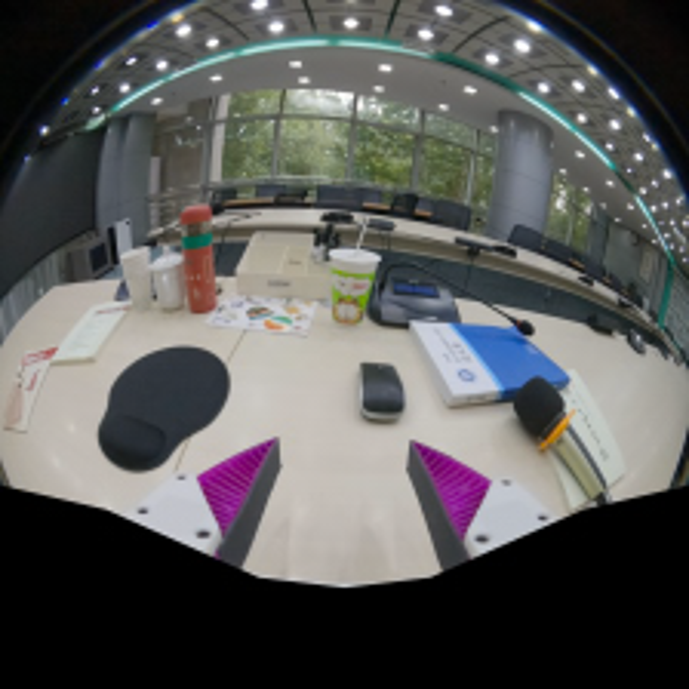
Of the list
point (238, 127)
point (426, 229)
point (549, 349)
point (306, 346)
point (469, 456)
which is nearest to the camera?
point (469, 456)

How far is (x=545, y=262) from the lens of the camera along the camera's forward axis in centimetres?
183.0

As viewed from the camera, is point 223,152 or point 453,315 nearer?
point 453,315

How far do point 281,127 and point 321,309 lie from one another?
5.037 metres

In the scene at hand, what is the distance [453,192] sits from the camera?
4363 millimetres

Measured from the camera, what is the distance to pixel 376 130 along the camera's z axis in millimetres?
3711

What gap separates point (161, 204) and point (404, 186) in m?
4.837

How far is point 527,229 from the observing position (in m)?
2.573

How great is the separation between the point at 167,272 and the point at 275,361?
0.314m

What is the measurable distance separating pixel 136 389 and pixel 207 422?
145 millimetres

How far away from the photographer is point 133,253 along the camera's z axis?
1.413 ft

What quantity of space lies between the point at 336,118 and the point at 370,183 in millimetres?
1479

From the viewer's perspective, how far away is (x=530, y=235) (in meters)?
2.577

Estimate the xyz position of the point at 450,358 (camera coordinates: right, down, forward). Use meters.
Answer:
(0.172, 0.024, 0.415)

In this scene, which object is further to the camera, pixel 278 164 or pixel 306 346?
pixel 278 164

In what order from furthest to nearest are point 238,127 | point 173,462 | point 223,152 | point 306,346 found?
1. point 223,152
2. point 238,127
3. point 306,346
4. point 173,462

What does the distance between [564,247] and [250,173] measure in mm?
5696

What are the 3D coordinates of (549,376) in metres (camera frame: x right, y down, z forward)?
(0.372, 0.060, 0.382)

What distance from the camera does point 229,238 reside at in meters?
1.551

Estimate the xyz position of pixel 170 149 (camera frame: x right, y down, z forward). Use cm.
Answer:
(-342.7, -382.4, 325.8)

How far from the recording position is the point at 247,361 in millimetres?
398

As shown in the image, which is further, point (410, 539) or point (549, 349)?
point (549, 349)

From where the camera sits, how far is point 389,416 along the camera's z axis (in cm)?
32.0
